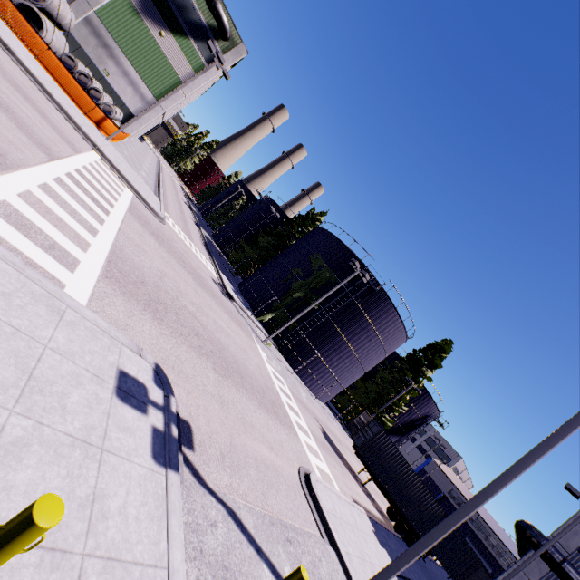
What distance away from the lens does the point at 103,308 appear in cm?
693

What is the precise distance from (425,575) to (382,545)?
8749mm

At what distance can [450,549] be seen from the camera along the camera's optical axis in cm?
2014

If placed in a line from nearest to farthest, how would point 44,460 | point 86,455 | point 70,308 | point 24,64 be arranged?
point 44,460
point 86,455
point 70,308
point 24,64

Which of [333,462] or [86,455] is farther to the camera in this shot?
[333,462]

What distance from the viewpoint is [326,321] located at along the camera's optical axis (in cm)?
2914

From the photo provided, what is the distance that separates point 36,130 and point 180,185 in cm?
6898

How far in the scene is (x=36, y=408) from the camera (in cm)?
365

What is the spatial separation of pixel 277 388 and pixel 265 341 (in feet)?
20.0

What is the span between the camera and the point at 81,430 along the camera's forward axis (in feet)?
13.1

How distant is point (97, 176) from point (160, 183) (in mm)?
21022

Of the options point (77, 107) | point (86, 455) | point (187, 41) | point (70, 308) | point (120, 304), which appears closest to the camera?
point (86, 455)

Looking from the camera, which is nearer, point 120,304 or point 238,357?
point 120,304

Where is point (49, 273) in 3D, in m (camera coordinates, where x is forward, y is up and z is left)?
(6.03, 0.35, 5.00)

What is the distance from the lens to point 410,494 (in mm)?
20562

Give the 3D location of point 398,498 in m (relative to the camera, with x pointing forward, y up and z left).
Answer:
(20.55, -14.80, -7.67)

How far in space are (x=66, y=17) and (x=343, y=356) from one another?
1402 inches

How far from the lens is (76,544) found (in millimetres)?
3074

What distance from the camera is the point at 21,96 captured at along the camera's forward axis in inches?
459

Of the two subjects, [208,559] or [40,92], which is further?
[40,92]

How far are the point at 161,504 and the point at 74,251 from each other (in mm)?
6371

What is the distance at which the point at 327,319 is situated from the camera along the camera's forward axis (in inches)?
1148

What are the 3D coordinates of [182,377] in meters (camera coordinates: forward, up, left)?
(8.14, -2.45, 3.01)
